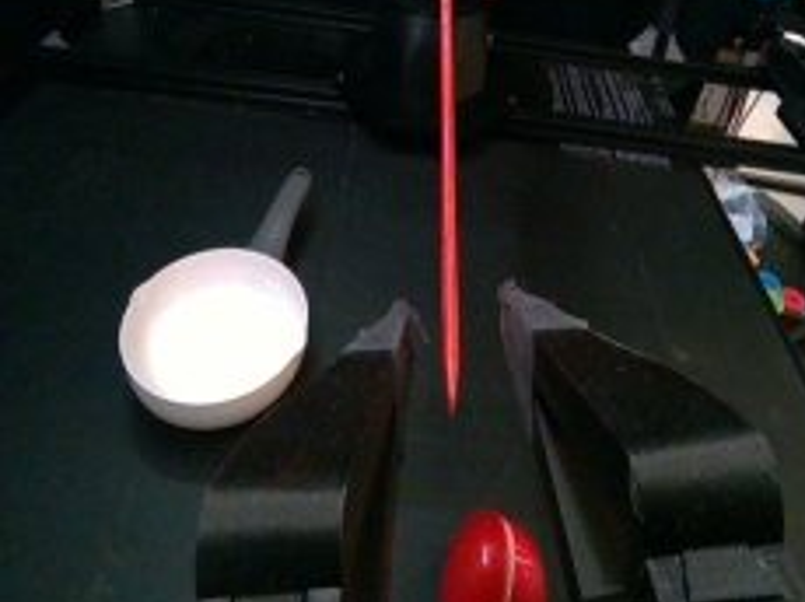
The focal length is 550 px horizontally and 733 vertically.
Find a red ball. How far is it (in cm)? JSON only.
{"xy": [491, 582], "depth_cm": 25.7}
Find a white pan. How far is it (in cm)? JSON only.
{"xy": [211, 337], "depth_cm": 38.0}
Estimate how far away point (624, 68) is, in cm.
75.9
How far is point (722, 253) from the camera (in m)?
0.52
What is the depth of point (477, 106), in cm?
60.1
